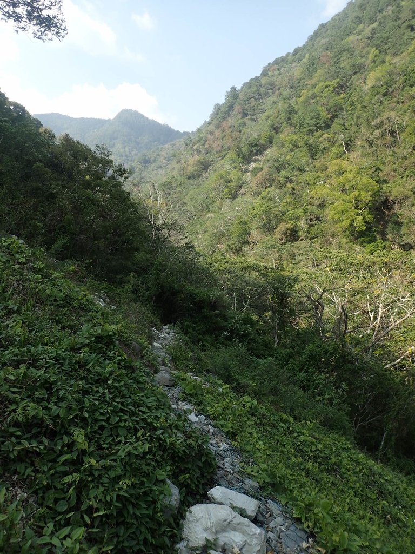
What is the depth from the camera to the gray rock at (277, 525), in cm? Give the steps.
Opposite edges: (268, 524), (284, 524)
Physical size parallel to the image plane ≈ 14.9 cm
Apparent size = 284 − 268 = 16 px
Focal length ≈ 300 px
Distance = focal length × physical size ÷ apparent size = 300 × 14.9 ÷ 16 = 279.4 cm
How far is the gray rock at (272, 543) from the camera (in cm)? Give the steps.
Opposite edges: (269, 531), (269, 553)
Physical size parallel to the image plane ≈ 19.6 cm
Apparent size = 553 − 531 = 22 px
Distance = focal length × physical size ÷ apparent size = 300 × 19.6 ÷ 22 = 267.3 cm
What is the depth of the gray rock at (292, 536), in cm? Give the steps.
Opposite edges: (282, 545), (303, 531)
Physical size parallel to the image plane ≈ 22.1 cm
Apparent size = √((303 − 282)² + (545 − 531)²) = 25 px
Distance = focal length × physical size ÷ apparent size = 300 × 22.1 ÷ 25 = 265.2 cm
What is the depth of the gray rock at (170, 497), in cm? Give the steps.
Opposite edges: (171, 482), (167, 515)
Physical size parallel to the image plane ≈ 27.0 cm
Apparent size = √((171 − 167)² + (515 − 482)²) = 33 px
Distance = focal length × physical size ÷ apparent size = 300 × 27.0 ÷ 33 = 245.5 cm
